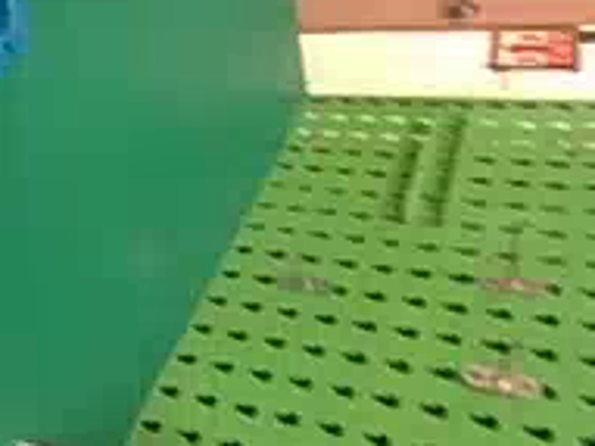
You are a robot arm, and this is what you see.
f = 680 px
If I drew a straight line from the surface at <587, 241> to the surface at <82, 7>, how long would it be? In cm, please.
66.4cm

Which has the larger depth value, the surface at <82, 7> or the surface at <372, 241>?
the surface at <372, 241>

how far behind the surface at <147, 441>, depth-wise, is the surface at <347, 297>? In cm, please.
12.9cm

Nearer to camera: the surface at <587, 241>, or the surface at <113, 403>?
the surface at <113, 403>

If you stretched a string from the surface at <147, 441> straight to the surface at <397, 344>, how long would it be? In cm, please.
30.6cm

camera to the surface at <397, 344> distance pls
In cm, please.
80.6cm

